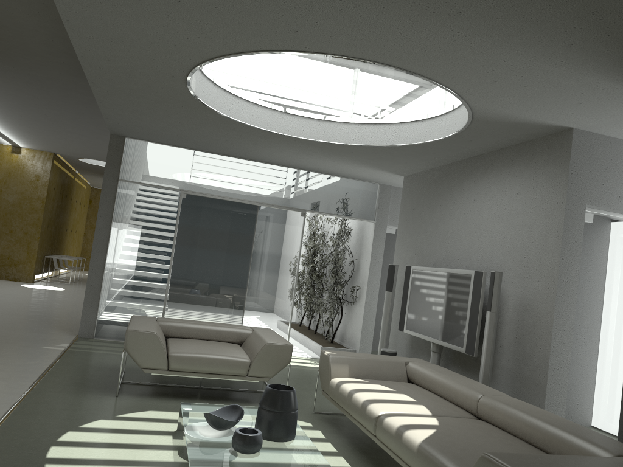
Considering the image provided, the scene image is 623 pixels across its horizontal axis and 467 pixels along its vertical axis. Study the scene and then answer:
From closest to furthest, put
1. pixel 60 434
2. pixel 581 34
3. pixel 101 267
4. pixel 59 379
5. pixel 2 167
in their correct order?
pixel 581 34, pixel 60 434, pixel 59 379, pixel 101 267, pixel 2 167

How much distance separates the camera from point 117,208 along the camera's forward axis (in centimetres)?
717

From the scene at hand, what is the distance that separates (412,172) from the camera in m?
7.05

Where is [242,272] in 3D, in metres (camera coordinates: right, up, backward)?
(-0.97, -0.54, -7.56)

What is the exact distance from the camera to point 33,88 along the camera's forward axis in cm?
770

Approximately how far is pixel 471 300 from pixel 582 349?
99 centimetres

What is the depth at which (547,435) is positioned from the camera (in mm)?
3068

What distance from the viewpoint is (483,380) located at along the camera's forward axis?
4.48 metres

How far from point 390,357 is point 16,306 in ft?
22.9

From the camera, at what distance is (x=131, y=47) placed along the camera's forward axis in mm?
3902

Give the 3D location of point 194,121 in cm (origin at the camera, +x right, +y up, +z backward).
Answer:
(-127, 122, -586)

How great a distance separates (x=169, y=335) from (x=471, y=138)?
3502 millimetres

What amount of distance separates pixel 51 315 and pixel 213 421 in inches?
246

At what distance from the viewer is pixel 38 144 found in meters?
12.6

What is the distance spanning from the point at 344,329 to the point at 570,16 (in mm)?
6690

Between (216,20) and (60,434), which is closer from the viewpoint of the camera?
(216,20)

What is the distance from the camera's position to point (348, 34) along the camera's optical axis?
10.6 feet

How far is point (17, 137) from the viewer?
471 inches

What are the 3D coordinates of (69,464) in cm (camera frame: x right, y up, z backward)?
(-138, -132, -308)

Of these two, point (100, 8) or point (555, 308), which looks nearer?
point (100, 8)

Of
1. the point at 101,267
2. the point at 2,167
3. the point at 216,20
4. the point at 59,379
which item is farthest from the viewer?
the point at 2,167

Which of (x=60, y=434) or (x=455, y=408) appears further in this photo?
(x=455, y=408)

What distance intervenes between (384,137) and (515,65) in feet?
8.18
